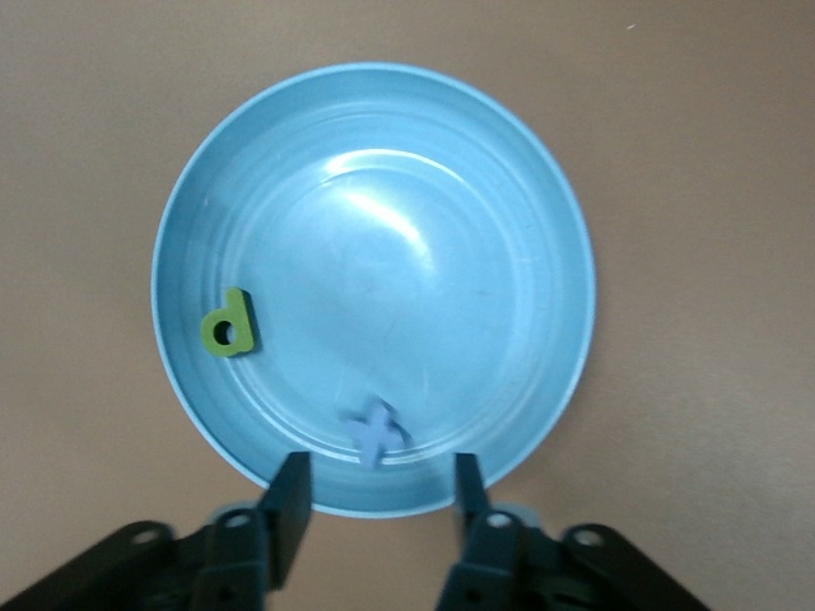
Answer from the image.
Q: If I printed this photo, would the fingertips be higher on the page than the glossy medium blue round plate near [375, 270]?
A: no
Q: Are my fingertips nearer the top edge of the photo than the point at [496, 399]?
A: no
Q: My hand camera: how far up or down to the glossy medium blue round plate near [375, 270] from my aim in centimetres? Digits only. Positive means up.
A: 7.5
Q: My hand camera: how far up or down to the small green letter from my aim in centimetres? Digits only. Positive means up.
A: 4.2
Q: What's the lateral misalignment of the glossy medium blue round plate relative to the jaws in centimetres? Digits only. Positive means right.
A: -0.7
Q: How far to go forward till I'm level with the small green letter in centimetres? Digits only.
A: 8.3
